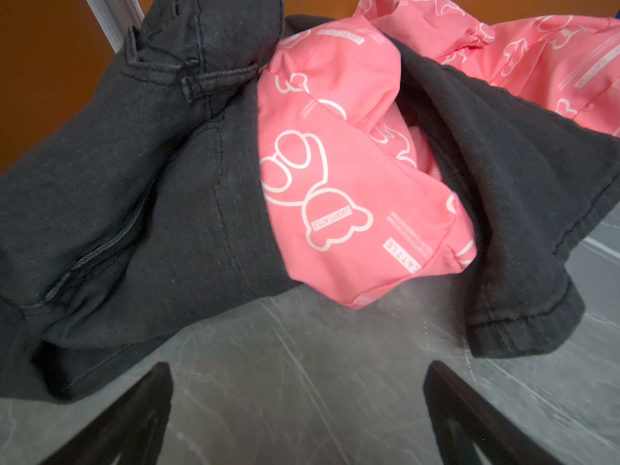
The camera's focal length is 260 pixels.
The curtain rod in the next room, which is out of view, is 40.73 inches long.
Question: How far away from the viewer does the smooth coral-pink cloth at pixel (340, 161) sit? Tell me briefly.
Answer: Roughly 13.0 cm from the viewpoint.

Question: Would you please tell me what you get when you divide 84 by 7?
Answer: It is 12

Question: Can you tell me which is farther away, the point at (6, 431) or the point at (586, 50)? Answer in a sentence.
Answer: The point at (586, 50), it's more distant.

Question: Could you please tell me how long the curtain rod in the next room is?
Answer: 40.73 inches

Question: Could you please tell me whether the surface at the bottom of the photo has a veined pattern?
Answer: Yes, it has pale veins running through it.

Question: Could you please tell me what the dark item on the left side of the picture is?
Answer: A black denim garment

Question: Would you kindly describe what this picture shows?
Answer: A black denim garment and a pink cloth with white cartoon designs lie on a grey marbled surface, with two dark gripper fingers at the bottom edge.

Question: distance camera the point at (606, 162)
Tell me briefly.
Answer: Roughly 19.3 cm from the viewpoint.

